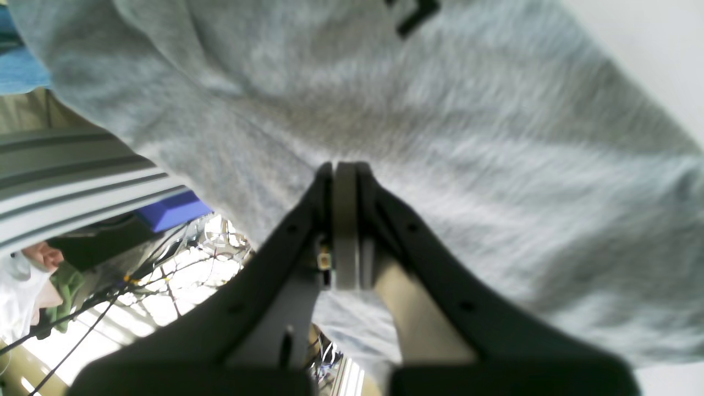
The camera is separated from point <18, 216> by 8.1 inches.
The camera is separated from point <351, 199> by 3.8 inches.
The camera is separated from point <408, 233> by 3.2 inches.
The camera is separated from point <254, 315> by 2.2 inches.
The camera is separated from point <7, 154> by 8.6 inches.
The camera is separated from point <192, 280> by 45.8 inches.
